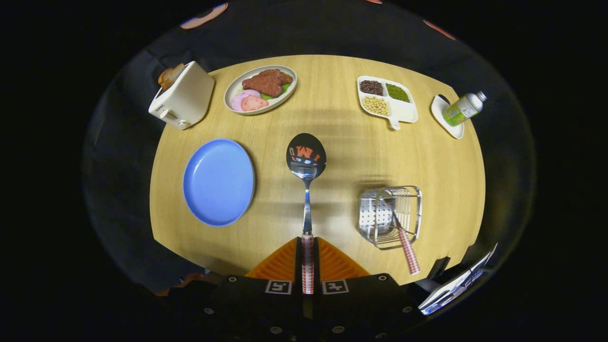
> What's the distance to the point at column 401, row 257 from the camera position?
9.9 in
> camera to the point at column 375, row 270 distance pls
9.9 in
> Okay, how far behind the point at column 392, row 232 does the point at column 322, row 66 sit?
3.7 in
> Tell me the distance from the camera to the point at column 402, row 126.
11.5 in
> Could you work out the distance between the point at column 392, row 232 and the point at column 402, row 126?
10.4 in
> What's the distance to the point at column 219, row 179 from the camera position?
12.0 in
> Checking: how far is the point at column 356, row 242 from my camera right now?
10.5 in
